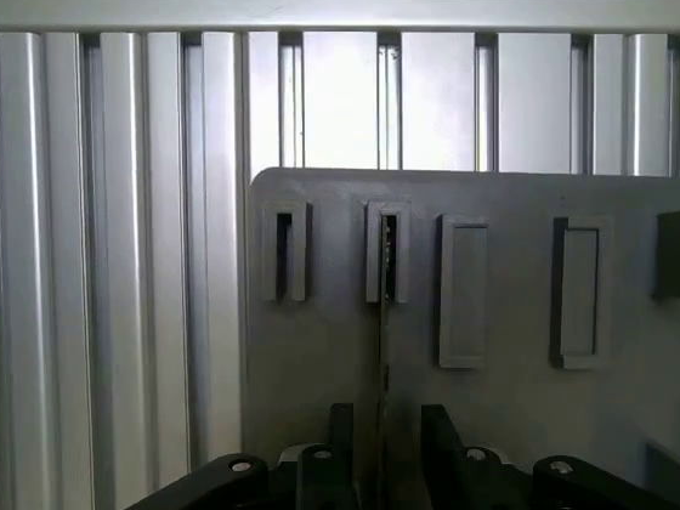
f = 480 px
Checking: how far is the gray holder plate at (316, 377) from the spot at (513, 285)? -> 8.6 centimetres
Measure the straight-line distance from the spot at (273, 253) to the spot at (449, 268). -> 6.5 centimetres
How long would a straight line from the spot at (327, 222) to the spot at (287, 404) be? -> 7.4 centimetres
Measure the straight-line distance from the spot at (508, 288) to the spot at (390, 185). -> 6.2 centimetres
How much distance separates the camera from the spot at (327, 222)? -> 18.8 centimetres
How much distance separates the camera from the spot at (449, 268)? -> 17.7 centimetres
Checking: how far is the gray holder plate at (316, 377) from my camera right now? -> 18.8 centimetres
